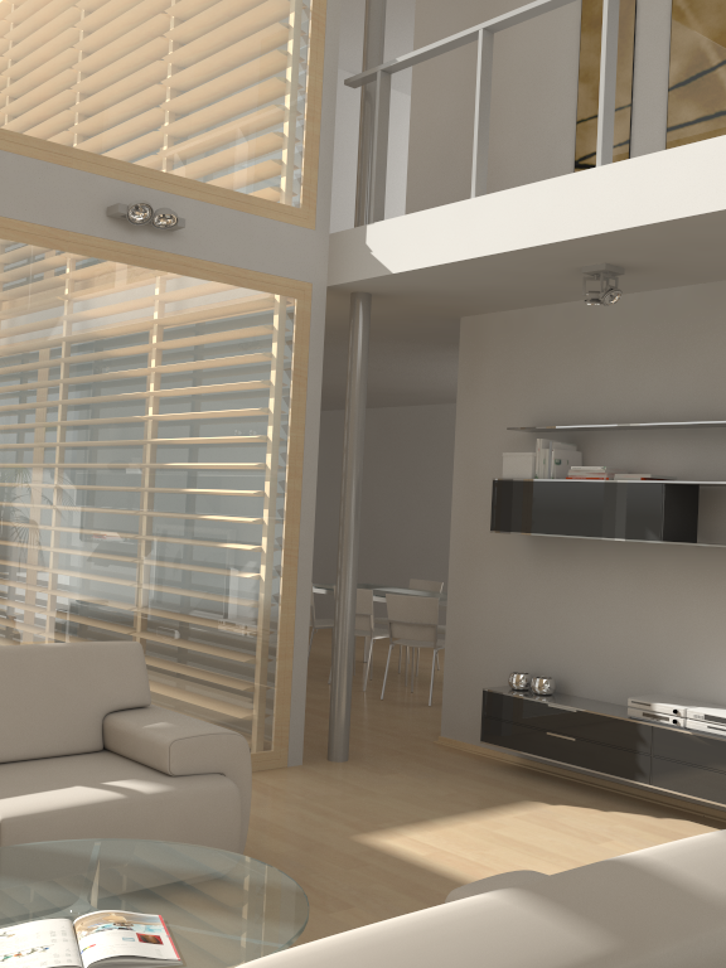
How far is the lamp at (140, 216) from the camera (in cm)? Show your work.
Opposite edges: (106, 208), (185, 222)
Actual span ≈ 39.1 cm
Apparent span = sqrt((185 - 106)^2 + (222 - 208)^2) = 80 px
Focal length ≈ 1120 px
Distance = focal length * actual span / apparent span = 1120 * 39.1 / 80 = 547.4 cm
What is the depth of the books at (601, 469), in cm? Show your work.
Opposite edges: (569, 473), (633, 470)
Actual span ≈ 34.7 cm
Apparent span = sqrt((633 - 569)^2 + (473 - 470)^2) = 64 px
Distance = focal length * actual span / apparent span = 1120 * 34.7 / 64 = 607.2 cm
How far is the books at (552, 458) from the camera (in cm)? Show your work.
Opposite edges: (544, 438), (544, 478)
Actual span ≈ 22.7 cm
Apparent span = 478 - 438 = 40 px
Distance = focal length * actual span / apparent span = 1120 * 22.7 / 40 = 635.6 cm
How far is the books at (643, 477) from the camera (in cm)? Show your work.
Opposite edges: (612, 478), (674, 478)
Actual span ≈ 32.2 cm
Apparent span = 674 - 612 = 62 px
Distance = focal length * actual span / apparent span = 1120 * 32.2 / 62 = 581.7 cm
